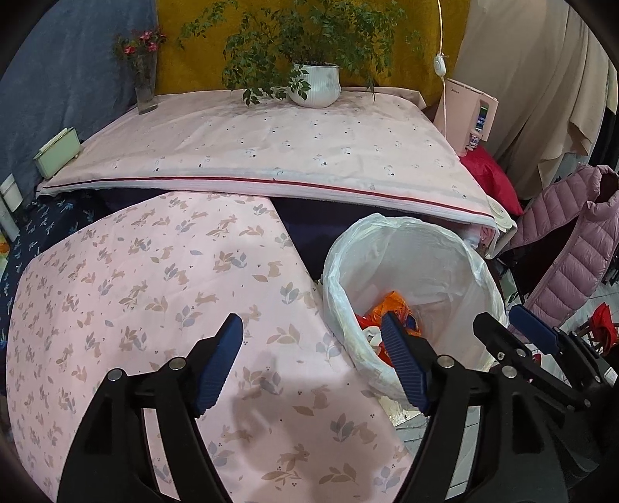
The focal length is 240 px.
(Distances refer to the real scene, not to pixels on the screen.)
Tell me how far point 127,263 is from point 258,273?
0.212 metres

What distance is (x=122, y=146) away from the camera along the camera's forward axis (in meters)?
0.481

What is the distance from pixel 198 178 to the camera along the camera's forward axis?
0.368 metres

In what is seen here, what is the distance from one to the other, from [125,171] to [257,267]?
1.286 ft

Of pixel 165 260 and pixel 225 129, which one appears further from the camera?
pixel 225 129

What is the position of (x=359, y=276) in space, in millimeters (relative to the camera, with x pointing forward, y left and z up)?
(382, -80, -40)

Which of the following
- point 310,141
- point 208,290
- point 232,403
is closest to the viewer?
point 232,403

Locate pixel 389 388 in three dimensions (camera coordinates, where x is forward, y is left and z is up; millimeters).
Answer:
(189, -75, -129)

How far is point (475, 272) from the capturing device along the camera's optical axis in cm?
28.9

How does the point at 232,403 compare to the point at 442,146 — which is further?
the point at 442,146

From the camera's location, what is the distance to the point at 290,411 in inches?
7.26

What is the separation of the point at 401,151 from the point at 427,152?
0.268 feet

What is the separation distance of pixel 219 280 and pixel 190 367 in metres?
0.213

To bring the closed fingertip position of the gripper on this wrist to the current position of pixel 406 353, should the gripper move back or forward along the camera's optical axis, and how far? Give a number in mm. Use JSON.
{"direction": "back", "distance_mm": 47}

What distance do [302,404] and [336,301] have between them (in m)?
0.109

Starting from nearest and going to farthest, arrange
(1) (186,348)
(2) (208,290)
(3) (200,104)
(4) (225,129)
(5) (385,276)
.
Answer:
(1) (186,348), (2) (208,290), (5) (385,276), (4) (225,129), (3) (200,104)

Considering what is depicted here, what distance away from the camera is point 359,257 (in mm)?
341

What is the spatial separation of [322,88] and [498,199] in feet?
2.196

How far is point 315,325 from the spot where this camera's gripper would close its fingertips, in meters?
0.119

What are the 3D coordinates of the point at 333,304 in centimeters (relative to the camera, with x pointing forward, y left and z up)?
(23.8, -2.3, -5.4)

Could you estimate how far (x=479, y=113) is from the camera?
51.8cm

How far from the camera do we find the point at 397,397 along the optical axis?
0.191m

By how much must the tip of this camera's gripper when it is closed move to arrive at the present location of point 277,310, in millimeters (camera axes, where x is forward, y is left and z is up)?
(122, 35, -29)

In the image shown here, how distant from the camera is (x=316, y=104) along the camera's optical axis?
0.600 meters

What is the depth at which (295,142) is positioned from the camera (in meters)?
0.446

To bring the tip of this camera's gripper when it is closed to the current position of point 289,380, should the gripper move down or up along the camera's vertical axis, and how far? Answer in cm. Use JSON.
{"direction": "down", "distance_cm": 8.9}
